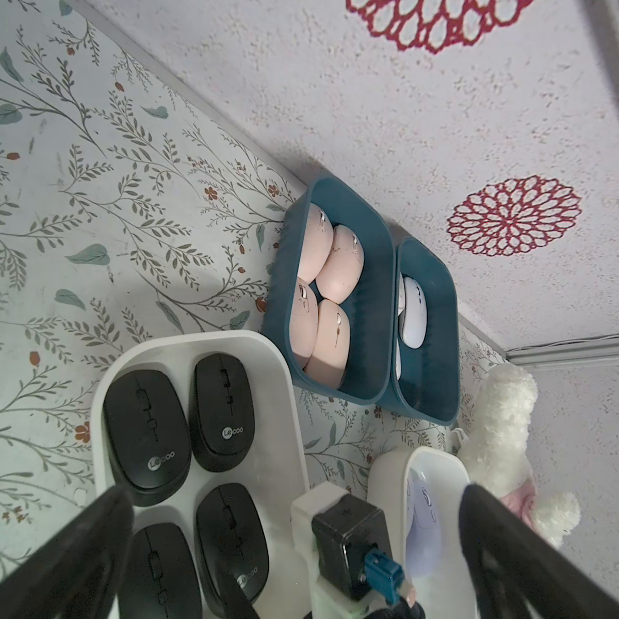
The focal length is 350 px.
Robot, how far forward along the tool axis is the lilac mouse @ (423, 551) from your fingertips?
19.9 cm.

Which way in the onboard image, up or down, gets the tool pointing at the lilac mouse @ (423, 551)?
Should be down.

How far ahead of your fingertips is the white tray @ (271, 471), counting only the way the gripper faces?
Something like 17.2 cm.

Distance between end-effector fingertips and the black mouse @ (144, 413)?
My estimate: 21.2 cm.

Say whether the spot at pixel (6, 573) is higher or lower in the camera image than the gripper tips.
The spot at pixel (6, 573) is lower in the camera image.

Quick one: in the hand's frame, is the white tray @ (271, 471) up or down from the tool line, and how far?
Shift 20.0 cm down.

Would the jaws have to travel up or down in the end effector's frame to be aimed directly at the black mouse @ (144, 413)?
It's down in the gripper's frame.

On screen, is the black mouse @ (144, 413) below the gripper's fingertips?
No.

